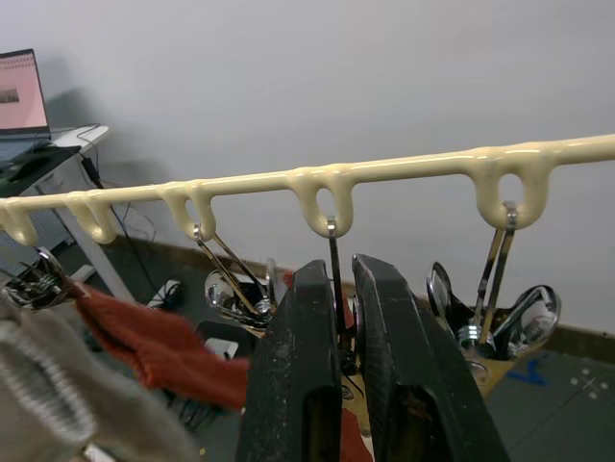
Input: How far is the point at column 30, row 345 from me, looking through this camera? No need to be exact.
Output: 7 inches.
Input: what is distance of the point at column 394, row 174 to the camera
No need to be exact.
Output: 4 inches.
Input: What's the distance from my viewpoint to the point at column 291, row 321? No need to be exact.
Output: 3 inches.
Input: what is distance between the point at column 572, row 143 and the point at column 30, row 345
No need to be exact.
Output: 9 inches.
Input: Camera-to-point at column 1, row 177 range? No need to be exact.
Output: 36 inches.
